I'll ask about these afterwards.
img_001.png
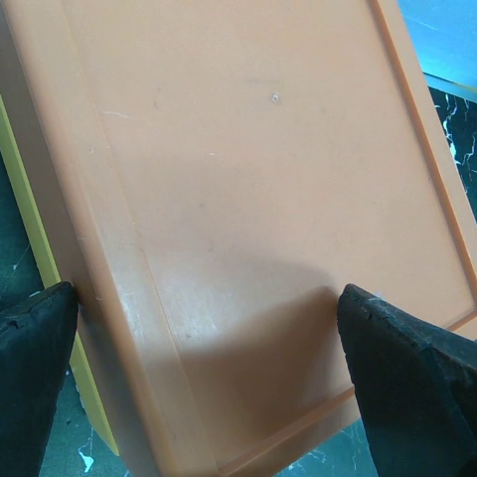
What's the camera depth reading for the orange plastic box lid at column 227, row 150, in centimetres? 14.0 centimeters
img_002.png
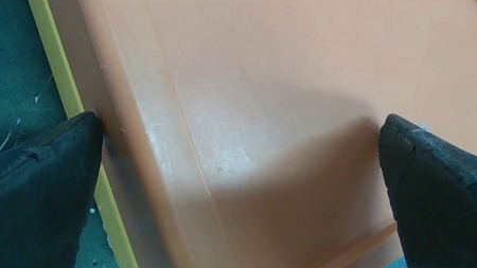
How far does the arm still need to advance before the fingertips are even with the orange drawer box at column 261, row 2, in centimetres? 2.3 centimeters
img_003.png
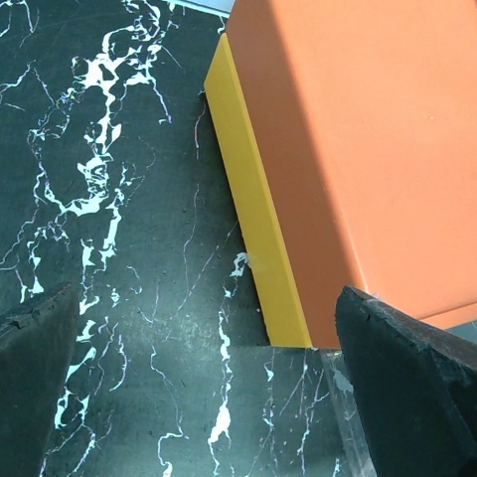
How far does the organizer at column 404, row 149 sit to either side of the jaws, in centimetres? right 10.8 centimeters
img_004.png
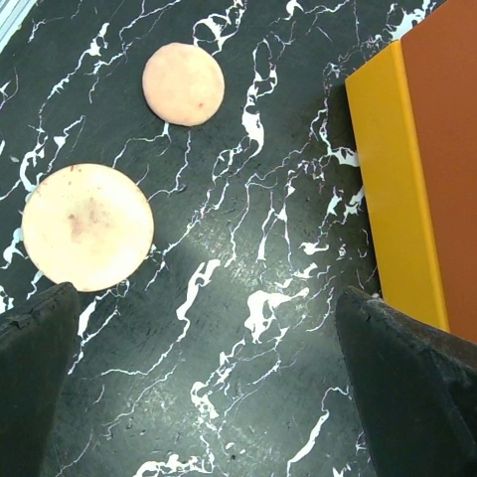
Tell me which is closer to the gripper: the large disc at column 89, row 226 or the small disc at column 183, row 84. the large disc
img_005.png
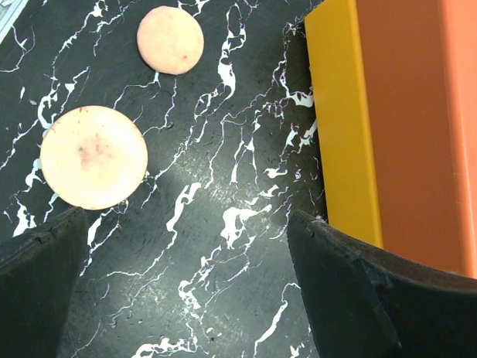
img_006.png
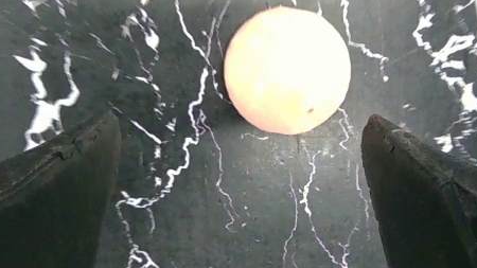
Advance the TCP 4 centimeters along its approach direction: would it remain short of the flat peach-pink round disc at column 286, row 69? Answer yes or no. yes
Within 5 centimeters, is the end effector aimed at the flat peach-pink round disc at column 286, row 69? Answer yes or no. yes
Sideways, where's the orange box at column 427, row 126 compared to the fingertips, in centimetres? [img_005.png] right 14.7 centimeters
